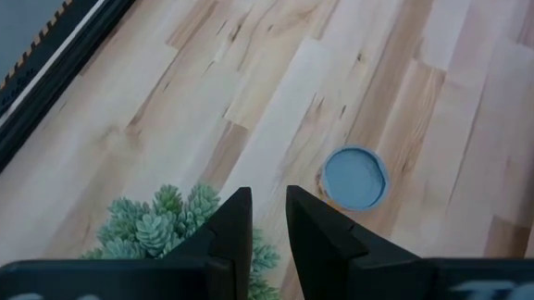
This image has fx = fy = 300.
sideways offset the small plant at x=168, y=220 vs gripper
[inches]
2.2 in to the left.
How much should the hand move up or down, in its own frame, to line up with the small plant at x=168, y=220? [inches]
2.1 in down.
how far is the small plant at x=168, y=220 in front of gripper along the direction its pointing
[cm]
Roughly 6.6 cm.
